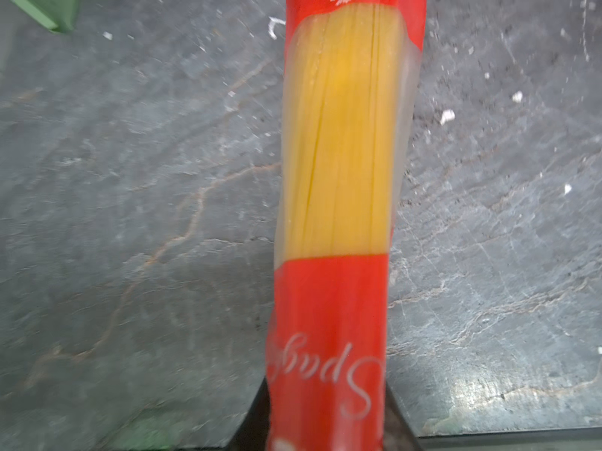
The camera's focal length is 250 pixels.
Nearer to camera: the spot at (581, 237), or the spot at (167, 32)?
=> the spot at (581, 237)
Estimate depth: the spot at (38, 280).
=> approximately 24.2 cm
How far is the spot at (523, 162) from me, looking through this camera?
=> approximately 16.1 cm
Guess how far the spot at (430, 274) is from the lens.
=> approximately 16.2 cm
